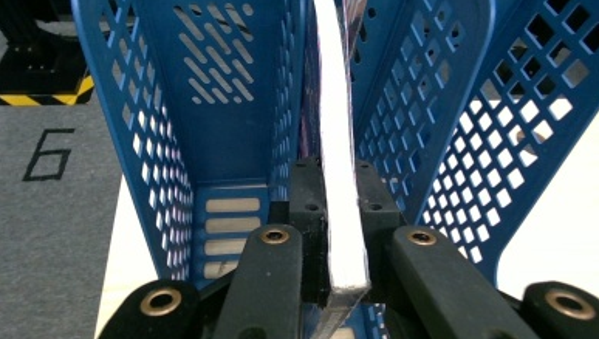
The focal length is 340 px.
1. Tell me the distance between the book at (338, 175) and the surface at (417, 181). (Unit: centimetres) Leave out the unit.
14.6
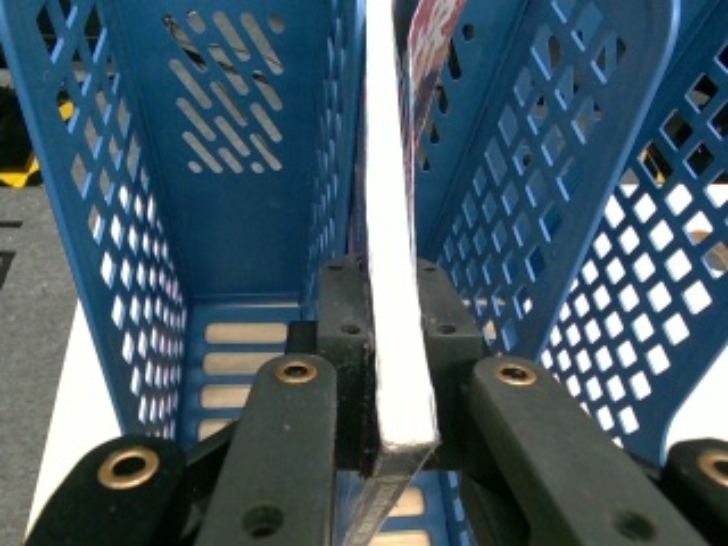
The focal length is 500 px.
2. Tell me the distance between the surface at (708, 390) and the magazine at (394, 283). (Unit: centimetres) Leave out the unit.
40.5
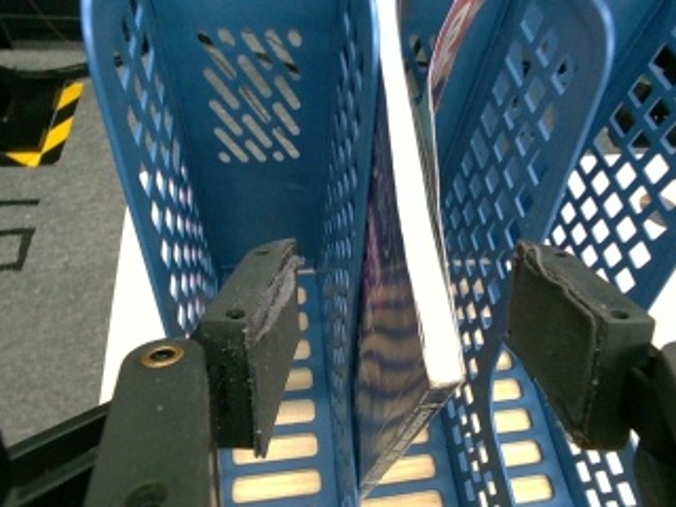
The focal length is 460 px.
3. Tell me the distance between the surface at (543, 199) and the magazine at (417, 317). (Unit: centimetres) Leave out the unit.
13.1
